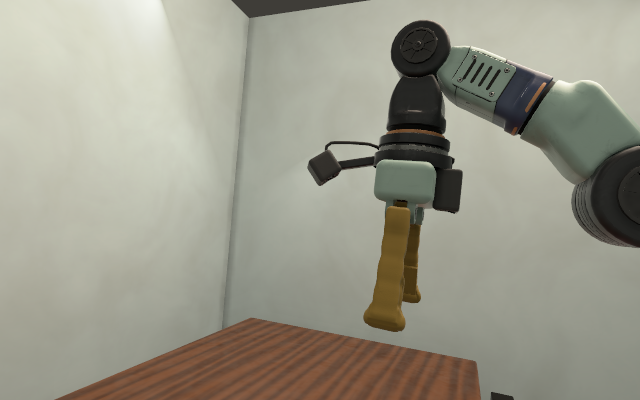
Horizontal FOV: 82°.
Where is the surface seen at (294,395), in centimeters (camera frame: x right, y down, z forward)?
(-6.7, 51.3, 96.3)

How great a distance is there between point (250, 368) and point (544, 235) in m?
1.224

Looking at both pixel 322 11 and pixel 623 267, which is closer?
pixel 623 267

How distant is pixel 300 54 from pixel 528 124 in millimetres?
1806

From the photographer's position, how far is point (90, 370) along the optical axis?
4.178 ft

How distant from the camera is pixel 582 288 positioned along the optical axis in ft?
4.635

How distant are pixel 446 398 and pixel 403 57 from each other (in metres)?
1.001

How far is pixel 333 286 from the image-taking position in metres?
1.770

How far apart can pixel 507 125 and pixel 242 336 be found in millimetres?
1313

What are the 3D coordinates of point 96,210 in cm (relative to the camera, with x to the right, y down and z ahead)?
(-76.9, 3.6, 126.3)

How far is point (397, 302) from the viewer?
27.4 centimetres

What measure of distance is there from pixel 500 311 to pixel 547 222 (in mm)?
407

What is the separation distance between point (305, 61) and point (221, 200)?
848 mm

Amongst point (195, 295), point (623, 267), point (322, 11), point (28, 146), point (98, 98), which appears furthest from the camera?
point (322, 11)

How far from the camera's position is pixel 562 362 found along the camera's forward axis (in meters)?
1.418

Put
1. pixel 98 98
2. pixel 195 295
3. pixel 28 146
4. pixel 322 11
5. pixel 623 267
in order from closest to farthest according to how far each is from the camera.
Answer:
1. pixel 28 146
2. pixel 98 98
3. pixel 623 267
4. pixel 195 295
5. pixel 322 11

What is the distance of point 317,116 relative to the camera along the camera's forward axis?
1868 millimetres

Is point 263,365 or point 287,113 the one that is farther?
point 287,113

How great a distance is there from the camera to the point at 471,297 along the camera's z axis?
1.550 metres

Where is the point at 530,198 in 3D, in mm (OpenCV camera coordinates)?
(859, -6, 1499)

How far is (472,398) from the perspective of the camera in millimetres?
1023

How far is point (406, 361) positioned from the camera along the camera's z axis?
126.3 cm

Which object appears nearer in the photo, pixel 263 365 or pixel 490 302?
pixel 263 365
